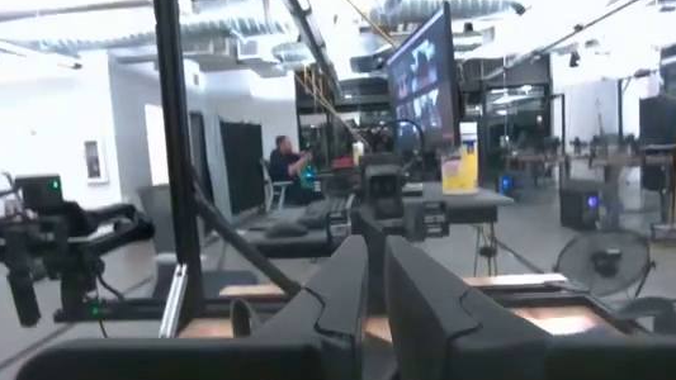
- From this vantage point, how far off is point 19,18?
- 3943 mm.
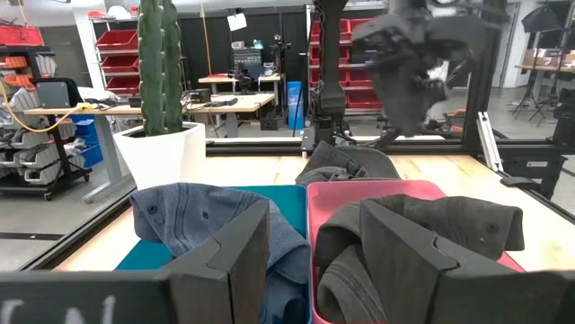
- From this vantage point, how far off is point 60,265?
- 392 mm.
